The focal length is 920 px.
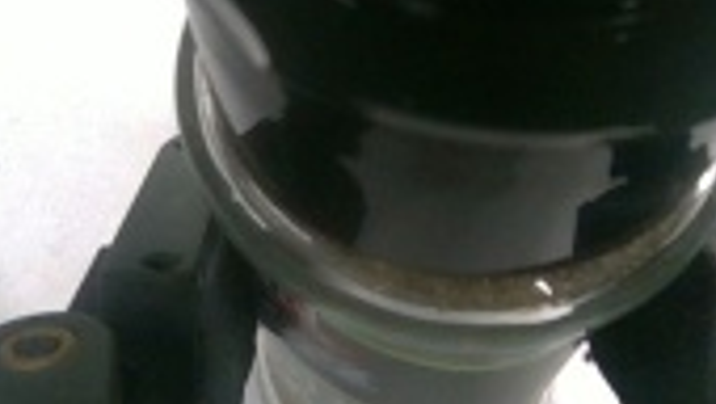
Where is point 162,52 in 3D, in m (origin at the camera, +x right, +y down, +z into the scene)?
(-0.035, -0.027, 0.161)

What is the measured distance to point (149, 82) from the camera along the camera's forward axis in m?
0.159

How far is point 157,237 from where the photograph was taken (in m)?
0.076

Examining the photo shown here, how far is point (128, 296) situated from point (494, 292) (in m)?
0.031

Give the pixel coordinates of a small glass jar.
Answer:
(406, 351)

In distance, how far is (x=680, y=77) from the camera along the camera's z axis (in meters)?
0.036

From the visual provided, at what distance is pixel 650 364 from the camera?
0.085 m

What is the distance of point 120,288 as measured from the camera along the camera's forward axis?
70 millimetres

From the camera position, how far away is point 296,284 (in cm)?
5.4

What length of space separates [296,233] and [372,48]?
0.062 ft

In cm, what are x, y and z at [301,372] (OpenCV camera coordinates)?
(-0.5, 1.5, 8.1)

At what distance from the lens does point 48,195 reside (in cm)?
14.9

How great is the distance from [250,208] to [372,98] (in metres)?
0.020

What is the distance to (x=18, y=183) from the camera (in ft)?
0.491
